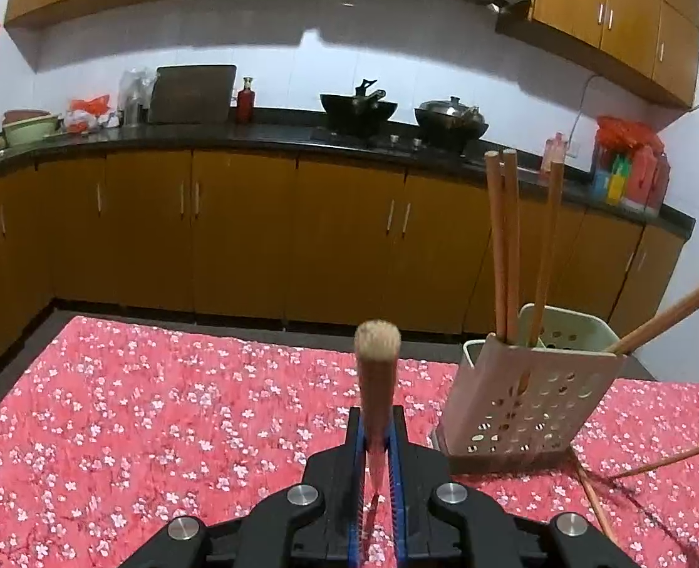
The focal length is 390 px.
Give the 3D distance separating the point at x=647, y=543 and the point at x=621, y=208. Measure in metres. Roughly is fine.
1.64 m
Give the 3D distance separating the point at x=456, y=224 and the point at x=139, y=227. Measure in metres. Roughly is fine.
1.21 m
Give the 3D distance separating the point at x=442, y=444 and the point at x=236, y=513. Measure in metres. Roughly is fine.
0.19 m
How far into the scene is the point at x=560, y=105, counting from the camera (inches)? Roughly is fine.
67 in
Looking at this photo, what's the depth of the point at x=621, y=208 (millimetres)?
1412 mm
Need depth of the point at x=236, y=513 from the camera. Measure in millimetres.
239 mm
